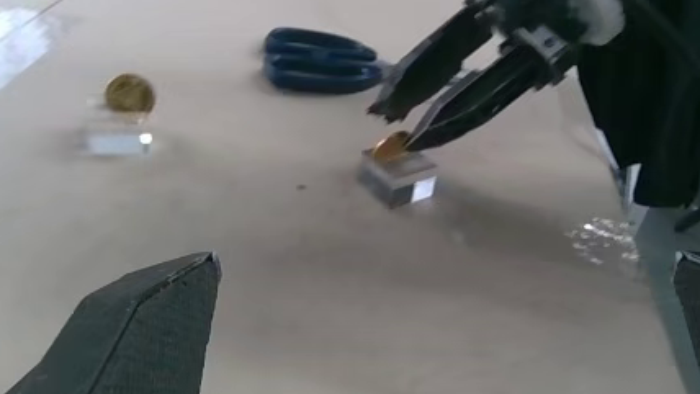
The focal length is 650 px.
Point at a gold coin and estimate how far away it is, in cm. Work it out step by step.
Pixel: (128, 95)
Edge pixels: (105, 93), (152, 93)
Apparent size = 152 − 105 = 47 px
Actual size ≈ 2.3 cm
Distance = focal length × actual size / apparent size = 650 × 2.3 / 47 = 31.8 cm
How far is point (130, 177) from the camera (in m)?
0.30
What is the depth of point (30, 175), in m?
0.29
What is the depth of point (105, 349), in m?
0.07
